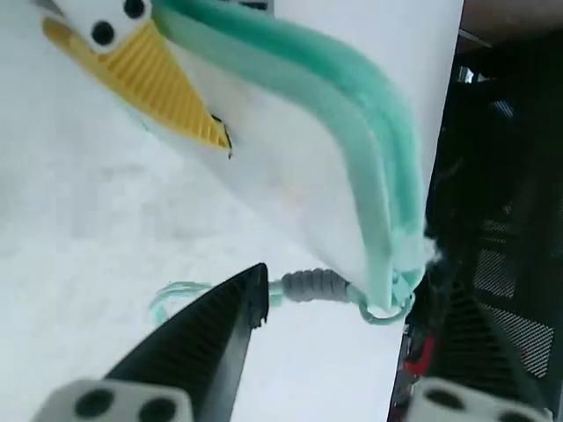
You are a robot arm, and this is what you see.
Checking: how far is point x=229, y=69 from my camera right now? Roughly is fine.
11 cm.

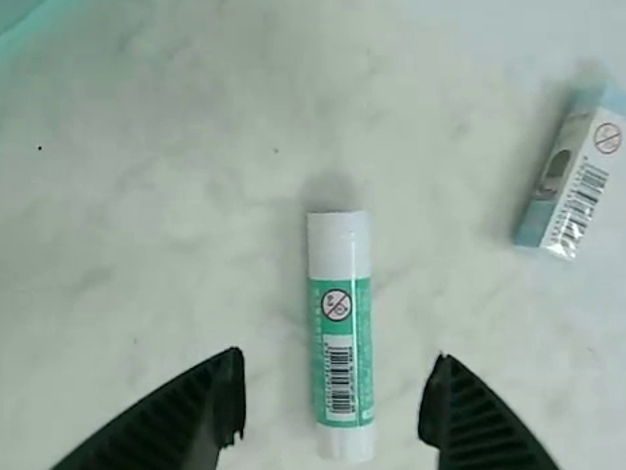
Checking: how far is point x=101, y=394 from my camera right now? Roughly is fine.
19 cm.

